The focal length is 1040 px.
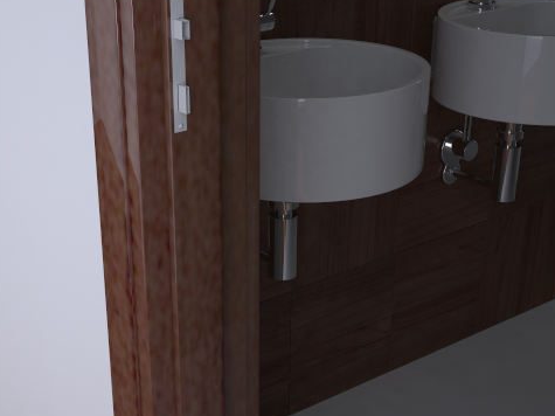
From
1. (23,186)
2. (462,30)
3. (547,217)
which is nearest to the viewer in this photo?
(23,186)

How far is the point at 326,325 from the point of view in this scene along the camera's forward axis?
7.63 feet

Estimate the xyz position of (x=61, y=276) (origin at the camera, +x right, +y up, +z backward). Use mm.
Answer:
(-282, -89, -1336)

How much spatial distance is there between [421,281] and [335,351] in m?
0.29

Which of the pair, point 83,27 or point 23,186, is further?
point 23,186

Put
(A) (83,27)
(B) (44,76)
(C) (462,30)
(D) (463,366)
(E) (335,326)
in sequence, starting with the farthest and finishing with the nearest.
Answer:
1. (D) (463,366)
2. (E) (335,326)
3. (C) (462,30)
4. (B) (44,76)
5. (A) (83,27)

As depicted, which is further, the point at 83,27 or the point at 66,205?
the point at 66,205

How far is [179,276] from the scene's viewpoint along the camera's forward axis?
3.54 ft

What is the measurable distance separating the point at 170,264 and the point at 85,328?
0.95 feet

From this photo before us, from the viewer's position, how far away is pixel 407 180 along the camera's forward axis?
172cm

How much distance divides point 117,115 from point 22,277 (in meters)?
0.50

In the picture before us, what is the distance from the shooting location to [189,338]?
3.65 feet

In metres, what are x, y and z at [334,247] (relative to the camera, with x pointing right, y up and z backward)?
(0.12, -0.09, -2.27)

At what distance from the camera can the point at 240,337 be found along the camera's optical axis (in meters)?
1.20

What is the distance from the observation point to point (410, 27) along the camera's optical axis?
2.22 m

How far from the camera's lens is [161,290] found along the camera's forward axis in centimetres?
108

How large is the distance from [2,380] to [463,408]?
1177 millimetres

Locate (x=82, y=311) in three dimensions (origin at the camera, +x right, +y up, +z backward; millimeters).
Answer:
(-251, -132, -1312)

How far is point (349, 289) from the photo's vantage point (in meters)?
2.34

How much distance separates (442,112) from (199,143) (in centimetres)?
140

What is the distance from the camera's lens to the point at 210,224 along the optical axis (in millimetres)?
1087

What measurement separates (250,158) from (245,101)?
7 cm

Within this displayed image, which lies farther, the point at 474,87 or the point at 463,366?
the point at 463,366
